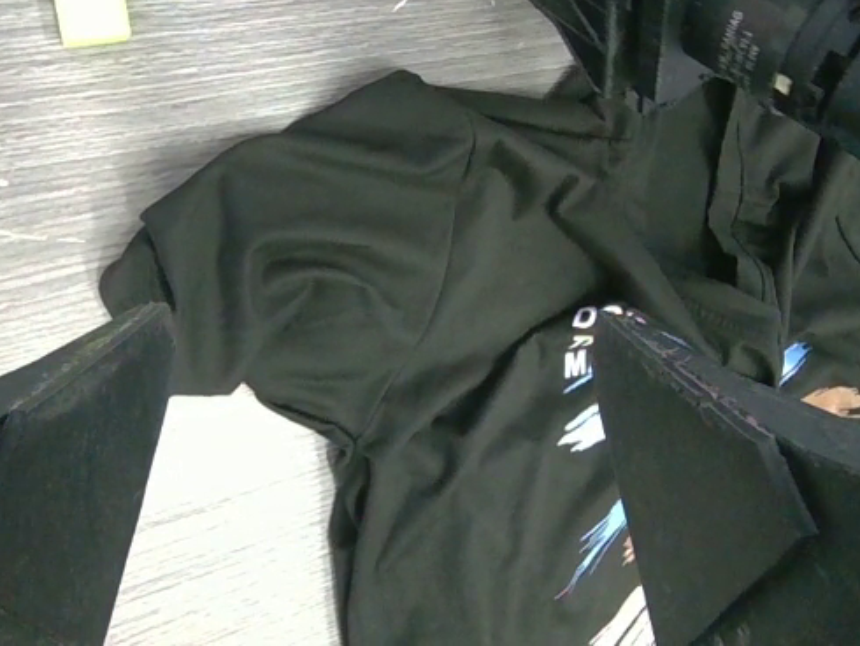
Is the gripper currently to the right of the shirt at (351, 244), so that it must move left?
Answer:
yes
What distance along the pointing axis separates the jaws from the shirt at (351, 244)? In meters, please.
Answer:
around 0.113 m
